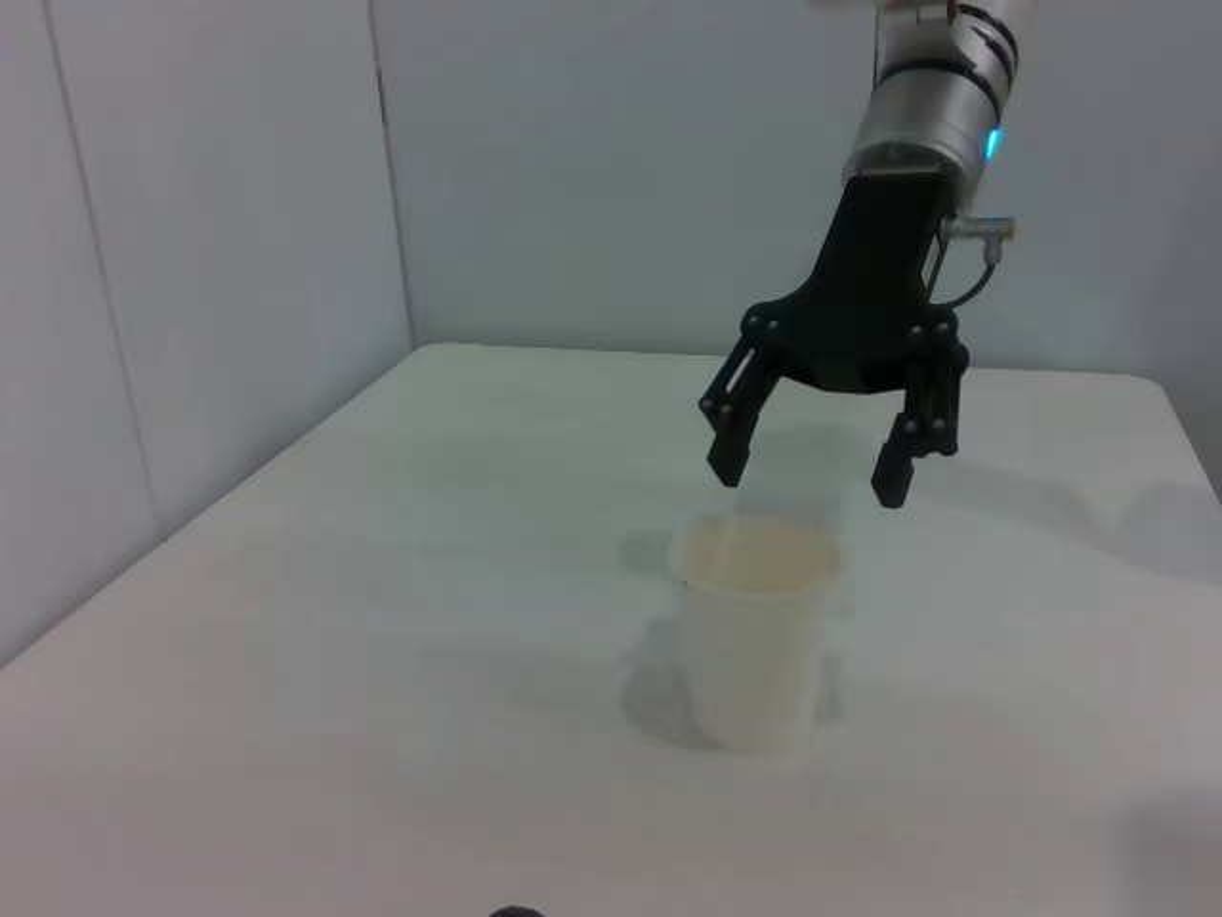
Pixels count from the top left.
Question: Tell me how long the cup is, end to end. In cm, please. Tell me briefly.
Answer: Best guess, 10 centimetres.

Question: Set the gripper width for the cup: how wide is it? In cm, please. Answer in a sentence.
Answer: I'd estimate 6 centimetres.

Question: Quick one: depth of the cup? In cm, please. Tell me briefly.
Answer: 45 centimetres.

